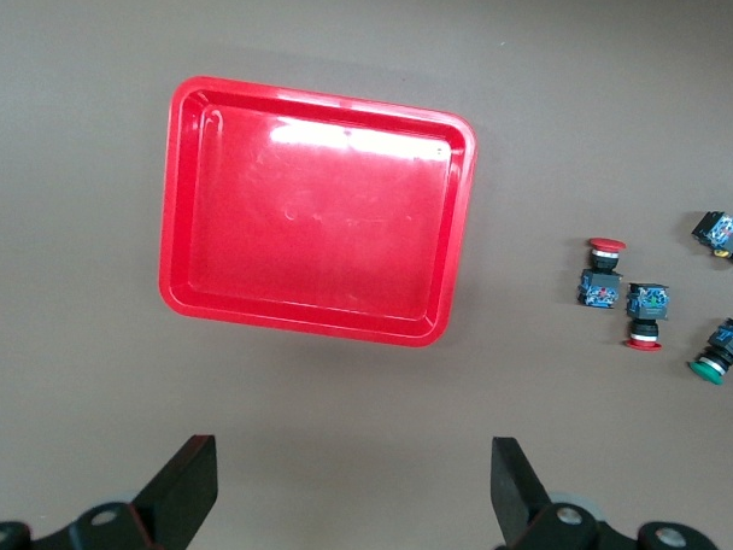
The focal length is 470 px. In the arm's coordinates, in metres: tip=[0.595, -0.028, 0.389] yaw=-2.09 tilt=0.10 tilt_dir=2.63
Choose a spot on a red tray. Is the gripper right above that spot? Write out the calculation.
Red tray: at (315, 208)
Going straight down, the gripper lands at: (375, 259)
Gap right in the picture ≈ -0.069 m
Gap up in the picture ≈ 0.062 m
Picture right, in the arm's axes = (cos(yaw), sin(yaw)) = (cos(-2.09), sin(-2.09)) = (-0.496, -0.868)
Picture up, in the arm's axes = (-sin(yaw), cos(yaw)) = (0.868, -0.496)
Move = gap right × picture right + gap up × picture up = -0.069 × (-0.496, -0.868) + 0.062 × (0.868, -0.496) = (0.088, 0.029) m
Target = tip + move = (0.595, -0.028) + (0.088, 0.029) = (0.683, 0.001) m
Length of the move = √(0.088² + 0.029²) = 0.093 m
Lined up (within 0.02 m)? 0.093 ≥ 0.02, so no
